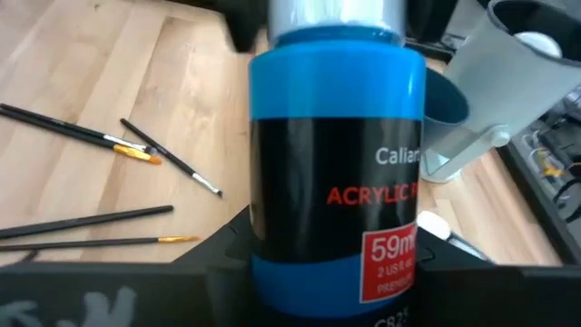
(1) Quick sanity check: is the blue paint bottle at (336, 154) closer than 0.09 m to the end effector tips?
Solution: yep
